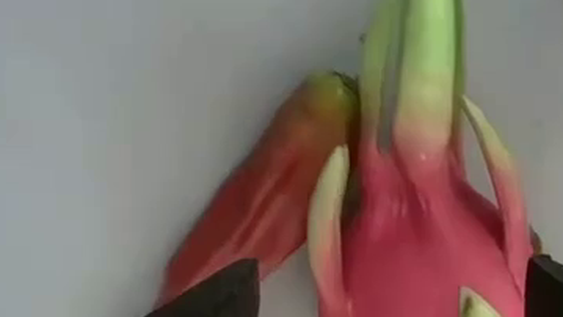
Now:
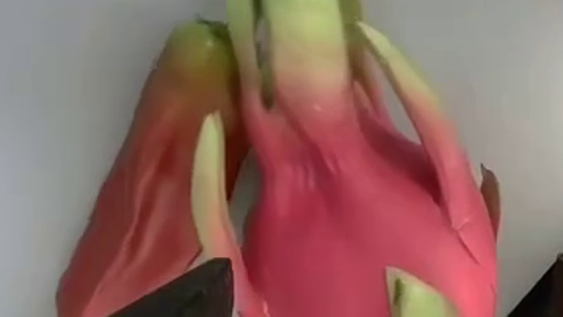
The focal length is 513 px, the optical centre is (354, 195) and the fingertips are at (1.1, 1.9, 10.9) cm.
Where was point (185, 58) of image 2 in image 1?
[318, 100]
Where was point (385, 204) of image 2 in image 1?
[460, 240]
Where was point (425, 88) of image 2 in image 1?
[506, 156]
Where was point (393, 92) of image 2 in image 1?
[481, 155]
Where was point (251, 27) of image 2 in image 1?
[380, 87]
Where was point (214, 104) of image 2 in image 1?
[335, 140]
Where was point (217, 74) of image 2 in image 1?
[340, 117]
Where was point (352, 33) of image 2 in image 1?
[456, 104]
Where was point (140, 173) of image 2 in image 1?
[263, 180]
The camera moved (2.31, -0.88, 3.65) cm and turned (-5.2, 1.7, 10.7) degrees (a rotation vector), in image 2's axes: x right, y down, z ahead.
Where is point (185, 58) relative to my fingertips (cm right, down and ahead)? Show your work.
Same point in image 1: (318, 100)
Lens distortion: small
Corrected for the turn = (318, 100) rotated by (5.2, -1.7, -10.7) degrees = (280, 61)
Disparity in x = 280 - 185 = 95 px
Pixels from centre = 280 - 354 = -74 px
Depth = (focal length * move right - pixels from centre * move ahead) / disparity = (513 * 2.31 - (-74) * 3.65) / 95 = (1185.03 - (-270.1)) / 95 = 1455.13 / 95 = 15.3 cm
Right of the camera = (x - centre x) * depth / focal length = (185 - 354) * 15.3 / 513 = -5.0 cm
Down from the camera = (y - centre y) * depth / focal length = (58 - 195) * 15.3 / 513 = -4.1 cm
Offset = (right, down, depth) - fingertips = (-5.0, -4.1, 15.3) - (1.1, 1.9, 10.9) = (-6.1, -6.0, 4.4) cm
Between the fingers? no
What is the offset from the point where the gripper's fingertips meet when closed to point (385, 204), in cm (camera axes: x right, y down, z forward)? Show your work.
Same point in image 1: (460, 240)
Lens distortion: small
Corrected for the turn = (460, 240) rotated by (5.2, -1.7, -10.7) degrees = (446, 175)
Disparity in x = 446 - 385 = 61 px
Pixels from centre = 446 - 354 = 92 px
Depth = (focal length * move right - pixels from centre * move ahead) / disparity = (513 * 2.31 - 92 * 3.65) / 61 = (1185.03 - 335.8) / 61 = 849.23 / 61 = 13.9 cm
Right of the camera = (x - centre x) * depth / focal length = (385 - 354) * 13.9 / 513 = 0.8 cm
Down from the camera = (y - centre y) * depth / focal length = (204 - 195) * 13.9 / 513 = 0.2 cm
Offset = (right, down, depth) - fingertips = (0.8, 0.2, 13.9) - (1.1, 1.9, 10.9) = (-0.3, -1.7, 3.0) cm
Between the fingers? no
